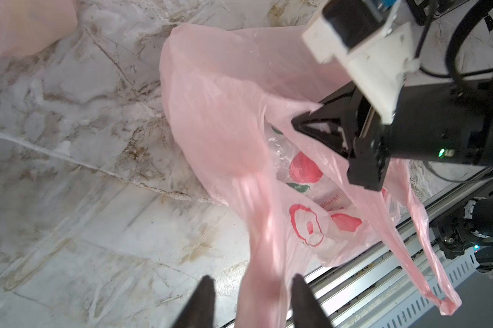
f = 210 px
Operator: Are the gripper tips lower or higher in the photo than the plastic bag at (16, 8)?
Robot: Lower.
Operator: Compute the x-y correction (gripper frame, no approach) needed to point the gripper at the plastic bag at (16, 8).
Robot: 225mm to the left / 124mm up.
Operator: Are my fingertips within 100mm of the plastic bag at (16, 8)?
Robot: No.
